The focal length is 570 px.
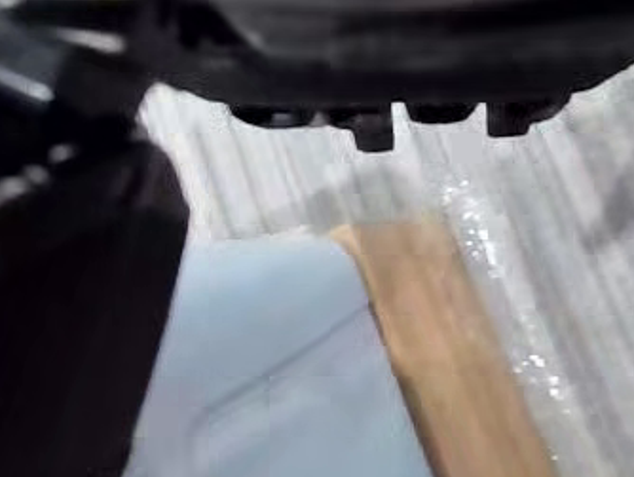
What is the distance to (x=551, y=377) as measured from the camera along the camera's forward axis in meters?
0.671

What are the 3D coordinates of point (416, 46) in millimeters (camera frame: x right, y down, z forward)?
(10, -19, 56)

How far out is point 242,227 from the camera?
0.905m

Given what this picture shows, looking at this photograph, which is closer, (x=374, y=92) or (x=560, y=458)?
(x=374, y=92)

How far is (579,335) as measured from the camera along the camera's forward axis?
0.643 m

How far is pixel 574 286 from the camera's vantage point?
63.6 centimetres

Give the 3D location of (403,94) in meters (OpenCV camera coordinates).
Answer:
(0.010, -0.017, 0.066)

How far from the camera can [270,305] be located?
0.538 metres

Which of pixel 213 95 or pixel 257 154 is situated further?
pixel 257 154

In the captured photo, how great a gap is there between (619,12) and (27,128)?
58mm

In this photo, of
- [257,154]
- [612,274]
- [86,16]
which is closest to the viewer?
[86,16]

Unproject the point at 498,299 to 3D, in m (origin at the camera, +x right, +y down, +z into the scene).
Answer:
(0.222, 0.075, 0.691)

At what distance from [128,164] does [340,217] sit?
73.6 centimetres

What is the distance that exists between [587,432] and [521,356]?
11.2 cm

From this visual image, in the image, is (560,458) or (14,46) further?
(560,458)

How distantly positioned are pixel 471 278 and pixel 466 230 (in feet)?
0.198

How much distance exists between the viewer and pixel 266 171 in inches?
33.70

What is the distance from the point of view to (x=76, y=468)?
0.074m

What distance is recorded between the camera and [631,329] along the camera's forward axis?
611mm

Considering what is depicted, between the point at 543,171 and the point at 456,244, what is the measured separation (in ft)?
0.453

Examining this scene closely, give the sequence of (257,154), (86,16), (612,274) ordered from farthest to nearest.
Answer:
1. (257,154)
2. (612,274)
3. (86,16)

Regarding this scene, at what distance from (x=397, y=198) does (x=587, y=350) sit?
0.289 m

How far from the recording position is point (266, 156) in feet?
2.785
